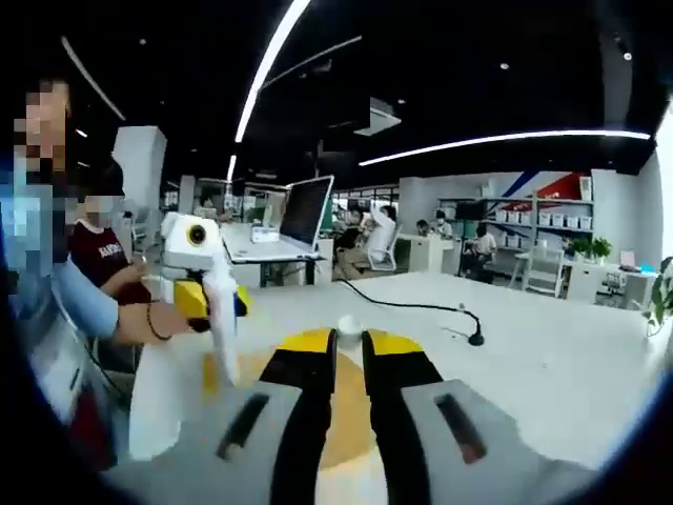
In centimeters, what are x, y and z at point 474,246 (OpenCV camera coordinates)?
(242.2, 23.4, 369.7)

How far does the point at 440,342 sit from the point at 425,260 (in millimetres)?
3192

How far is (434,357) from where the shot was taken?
341 millimetres

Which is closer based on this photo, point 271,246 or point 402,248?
point 271,246

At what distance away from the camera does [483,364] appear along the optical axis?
293mm

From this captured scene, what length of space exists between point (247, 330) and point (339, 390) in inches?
9.78

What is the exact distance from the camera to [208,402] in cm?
17.6

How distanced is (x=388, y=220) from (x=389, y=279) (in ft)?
6.127

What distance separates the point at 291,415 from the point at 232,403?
0.018 metres

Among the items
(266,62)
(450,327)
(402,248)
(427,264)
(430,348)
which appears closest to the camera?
(430,348)

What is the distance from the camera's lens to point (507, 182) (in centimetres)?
411.7

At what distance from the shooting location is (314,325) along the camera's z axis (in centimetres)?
45.6

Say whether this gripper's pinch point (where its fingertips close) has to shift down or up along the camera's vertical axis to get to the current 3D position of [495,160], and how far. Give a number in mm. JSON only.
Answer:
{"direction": "up", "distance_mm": 1805}

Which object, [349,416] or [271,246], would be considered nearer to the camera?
[349,416]

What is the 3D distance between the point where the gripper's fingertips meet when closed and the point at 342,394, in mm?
169

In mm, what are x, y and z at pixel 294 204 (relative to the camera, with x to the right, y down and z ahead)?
(-205, -120, 876)

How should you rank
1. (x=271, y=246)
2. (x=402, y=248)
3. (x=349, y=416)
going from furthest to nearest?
1. (x=402, y=248)
2. (x=271, y=246)
3. (x=349, y=416)

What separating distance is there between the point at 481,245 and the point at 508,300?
3.623 meters

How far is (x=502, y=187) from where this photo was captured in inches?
166.69

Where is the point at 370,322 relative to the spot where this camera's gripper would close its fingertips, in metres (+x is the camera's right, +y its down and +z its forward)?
(0.047, 0.153, 0.368)

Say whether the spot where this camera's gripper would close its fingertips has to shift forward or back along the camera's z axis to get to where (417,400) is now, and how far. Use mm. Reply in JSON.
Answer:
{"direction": "back", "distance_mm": 77}

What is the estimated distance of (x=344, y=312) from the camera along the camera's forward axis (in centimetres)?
54.4

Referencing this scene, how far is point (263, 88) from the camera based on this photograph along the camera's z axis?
847mm

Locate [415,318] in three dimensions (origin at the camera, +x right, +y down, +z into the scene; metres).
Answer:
(0.179, 0.215, 0.523)

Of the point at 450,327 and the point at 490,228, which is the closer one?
the point at 450,327

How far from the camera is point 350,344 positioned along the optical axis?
0.359ft

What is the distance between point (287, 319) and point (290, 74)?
896 mm
